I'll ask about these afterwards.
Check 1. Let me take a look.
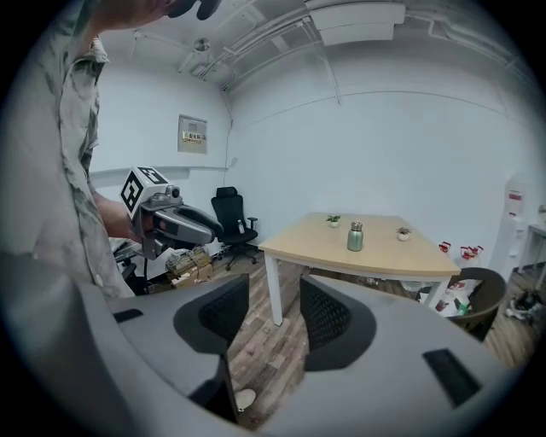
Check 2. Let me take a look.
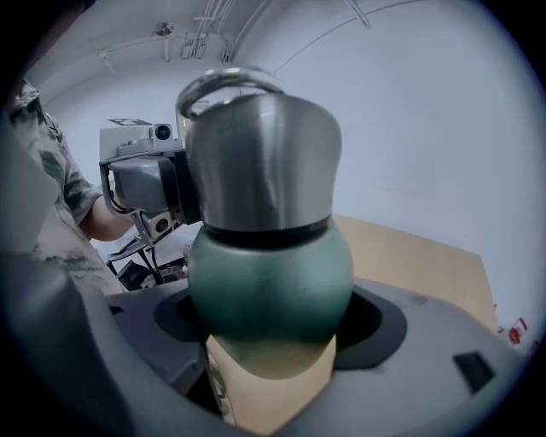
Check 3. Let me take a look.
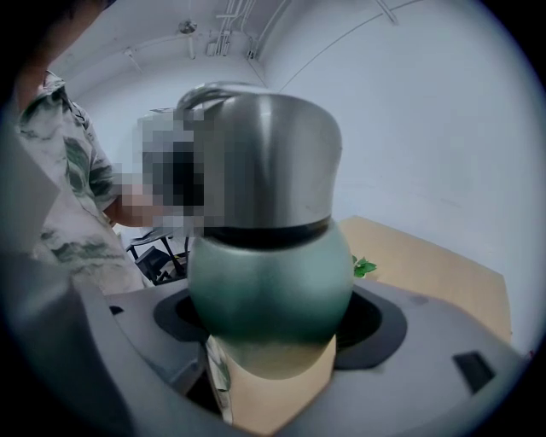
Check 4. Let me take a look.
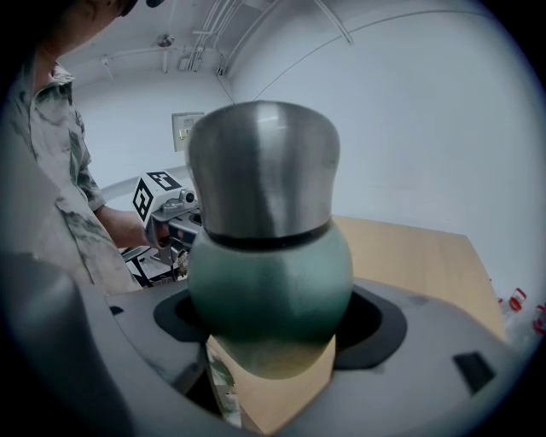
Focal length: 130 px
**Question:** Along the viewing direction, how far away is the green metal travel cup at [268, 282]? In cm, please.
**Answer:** 8.1

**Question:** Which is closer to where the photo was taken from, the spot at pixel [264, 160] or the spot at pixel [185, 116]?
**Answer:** spot at pixel [264, 160]

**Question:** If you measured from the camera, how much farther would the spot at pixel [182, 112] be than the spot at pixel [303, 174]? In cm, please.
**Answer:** 120.3

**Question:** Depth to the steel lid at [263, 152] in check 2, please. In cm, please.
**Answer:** 6.7

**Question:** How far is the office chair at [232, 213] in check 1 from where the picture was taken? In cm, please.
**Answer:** 208.2

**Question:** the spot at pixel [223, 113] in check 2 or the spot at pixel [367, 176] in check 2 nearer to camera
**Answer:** spot at pixel [223, 113] in check 2

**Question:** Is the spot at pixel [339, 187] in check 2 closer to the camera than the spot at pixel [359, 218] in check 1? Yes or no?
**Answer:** yes

